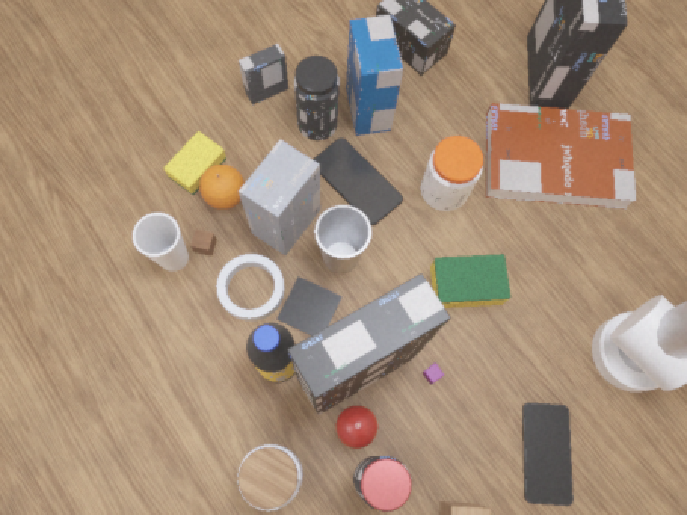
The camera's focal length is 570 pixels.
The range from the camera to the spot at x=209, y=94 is 101 cm.
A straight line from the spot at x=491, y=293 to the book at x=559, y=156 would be 27 cm long.
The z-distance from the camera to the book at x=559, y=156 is 95 cm.
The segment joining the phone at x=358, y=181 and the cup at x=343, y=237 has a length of 11 cm.
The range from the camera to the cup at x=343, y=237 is 90 cm.
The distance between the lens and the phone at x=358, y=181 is 95 cm.
